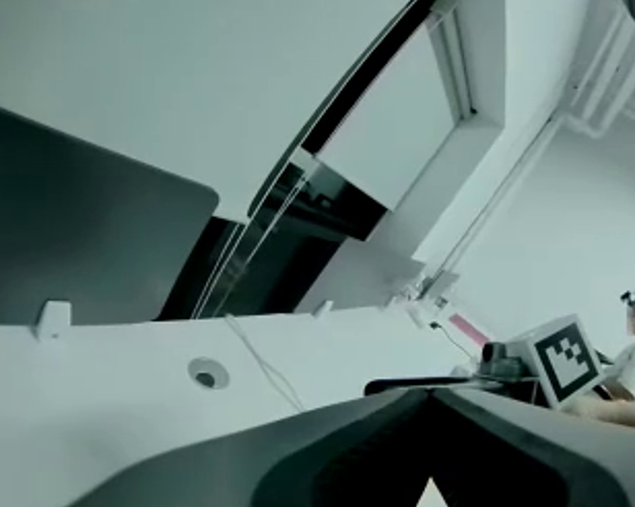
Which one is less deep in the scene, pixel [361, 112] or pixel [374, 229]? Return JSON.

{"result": "pixel [361, 112]"}

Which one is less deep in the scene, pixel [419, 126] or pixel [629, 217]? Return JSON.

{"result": "pixel [419, 126]"}

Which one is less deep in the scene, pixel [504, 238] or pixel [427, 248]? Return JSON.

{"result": "pixel [427, 248]"}

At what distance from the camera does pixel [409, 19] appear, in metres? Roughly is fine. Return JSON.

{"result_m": 0.6}

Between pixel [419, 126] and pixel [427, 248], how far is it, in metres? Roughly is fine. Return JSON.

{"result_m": 0.5}

